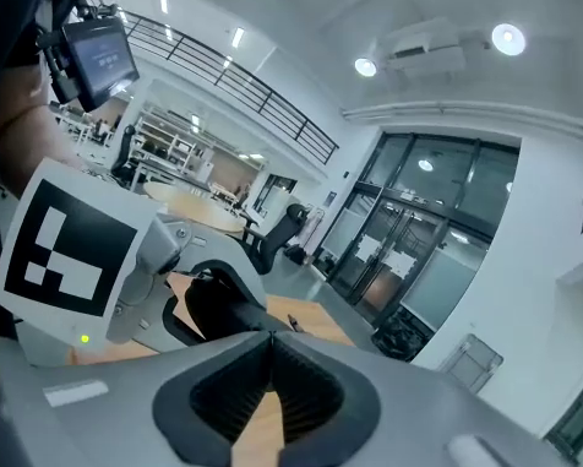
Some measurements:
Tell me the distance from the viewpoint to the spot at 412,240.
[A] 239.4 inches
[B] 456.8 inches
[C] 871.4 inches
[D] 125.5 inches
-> [D]
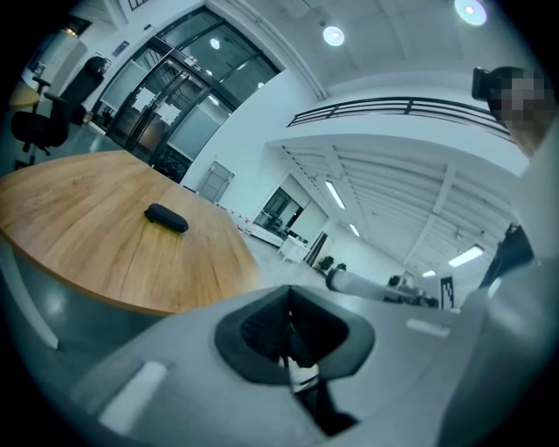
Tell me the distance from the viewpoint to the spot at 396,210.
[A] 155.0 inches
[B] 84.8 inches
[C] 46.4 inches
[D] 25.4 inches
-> [B]
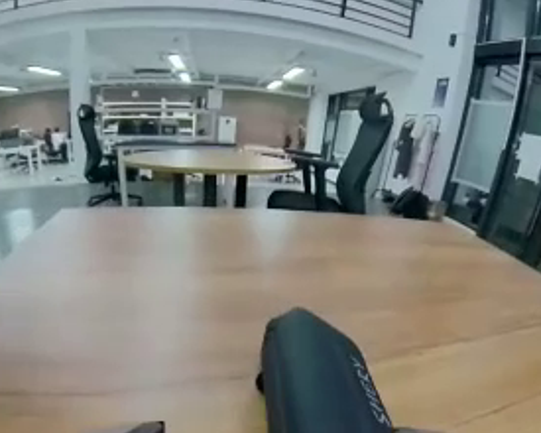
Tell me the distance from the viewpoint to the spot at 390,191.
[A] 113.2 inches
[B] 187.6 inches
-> [B]
